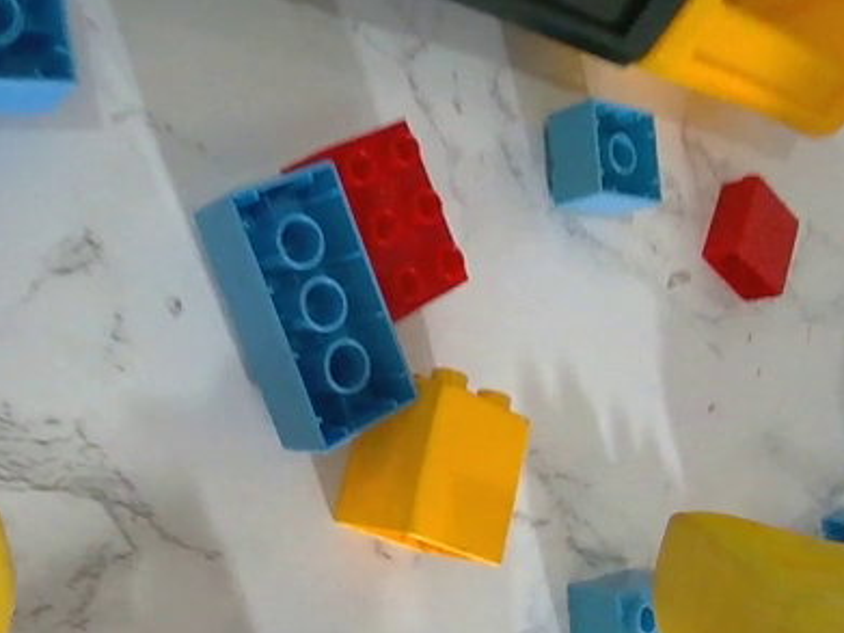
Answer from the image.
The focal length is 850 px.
Scanning the photo from top to bottom, which of the yellow lego @ x=430, y=482 or the blue oblong lego @ x=281, y=240 would you reach first?
A: the yellow lego
B: the blue oblong lego
B
If I flick the blue oblong lego @ x=281, y=240 sideways toward whichever left-or-right border of the image is closest, does it go left or right?
A: left
B: right
A
If the blue oblong lego @ x=281, y=240 were dragged vertically to the bottom of the photo, would the bottom-left quarter contain it?
A: no
B: yes
B
Sliding a ruler held flat across the picture from its bottom edge upward, which of the yellow lego @ x=430, y=482 or the blue oblong lego @ x=281, y=240 does the ruler reach first?
A: the yellow lego
B: the blue oblong lego
A
